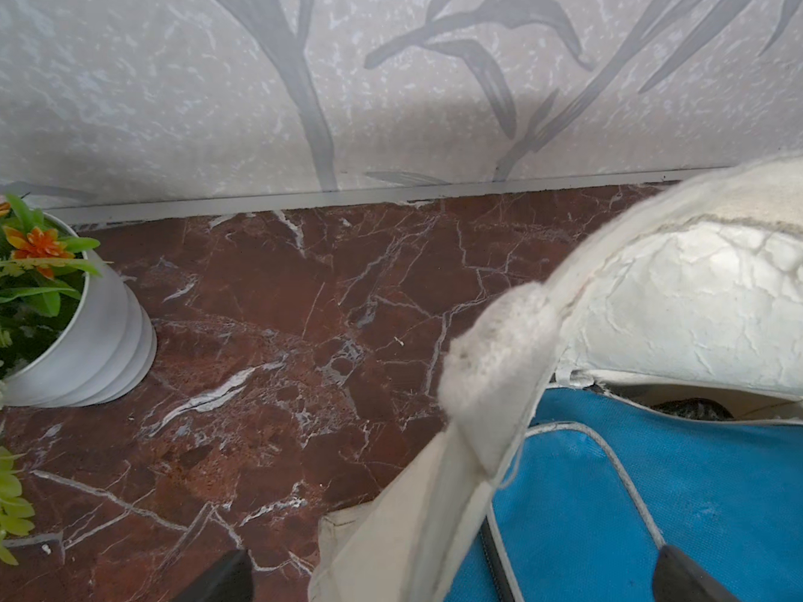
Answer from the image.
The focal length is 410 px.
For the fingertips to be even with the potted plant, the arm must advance 17.2 cm.
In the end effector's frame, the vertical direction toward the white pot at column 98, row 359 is down.
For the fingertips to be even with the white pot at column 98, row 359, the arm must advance 20.0 cm.
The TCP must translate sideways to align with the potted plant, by 27.9 cm left.
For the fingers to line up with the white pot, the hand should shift 26.1 cm left.
